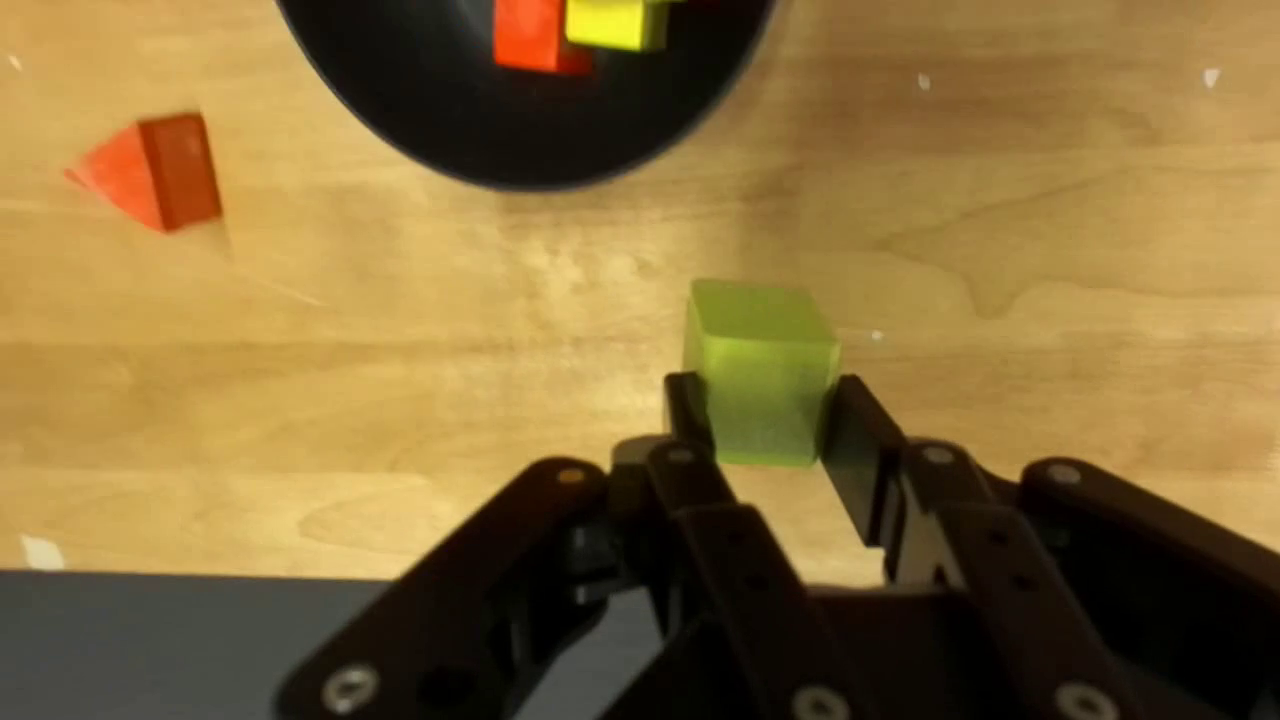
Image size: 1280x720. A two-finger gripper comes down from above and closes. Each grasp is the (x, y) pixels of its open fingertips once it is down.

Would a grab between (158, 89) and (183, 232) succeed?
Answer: Yes

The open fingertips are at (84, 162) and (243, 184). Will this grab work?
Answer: Yes

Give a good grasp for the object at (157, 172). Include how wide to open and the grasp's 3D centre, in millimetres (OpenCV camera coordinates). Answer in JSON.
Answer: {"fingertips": [[135, 109], [194, 241]], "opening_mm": 60, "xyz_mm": [-216, -85, 332]}

